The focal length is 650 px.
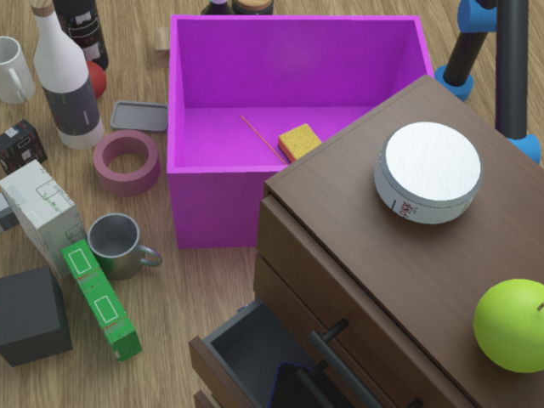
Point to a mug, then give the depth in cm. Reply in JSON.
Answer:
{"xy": [9, 73], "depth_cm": 112.1}

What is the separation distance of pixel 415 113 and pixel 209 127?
64.5cm

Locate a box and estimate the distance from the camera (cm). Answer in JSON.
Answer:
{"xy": [19, 147], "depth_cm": 106.3}

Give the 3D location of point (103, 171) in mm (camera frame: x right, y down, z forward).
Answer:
(-277, -54, 1076)

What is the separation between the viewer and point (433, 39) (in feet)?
4.42

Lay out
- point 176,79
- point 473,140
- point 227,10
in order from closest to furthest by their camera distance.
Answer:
1. point 473,140
2. point 176,79
3. point 227,10

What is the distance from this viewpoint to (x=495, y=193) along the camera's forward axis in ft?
1.83

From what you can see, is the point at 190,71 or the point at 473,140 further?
the point at 190,71

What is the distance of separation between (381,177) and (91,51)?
0.82m

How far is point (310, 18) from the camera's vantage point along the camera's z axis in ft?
3.43

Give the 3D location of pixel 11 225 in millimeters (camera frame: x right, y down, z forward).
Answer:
(-421, 35, 1061)

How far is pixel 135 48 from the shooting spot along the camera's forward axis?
50.65 inches

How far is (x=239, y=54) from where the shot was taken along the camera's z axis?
110.1 centimetres

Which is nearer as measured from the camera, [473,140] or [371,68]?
[473,140]

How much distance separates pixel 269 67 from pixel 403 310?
28.29 inches

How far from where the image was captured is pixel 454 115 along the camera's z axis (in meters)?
0.60

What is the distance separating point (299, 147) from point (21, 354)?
1.807 feet

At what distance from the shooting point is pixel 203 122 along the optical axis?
1.20 metres

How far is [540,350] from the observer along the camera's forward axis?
43.2cm
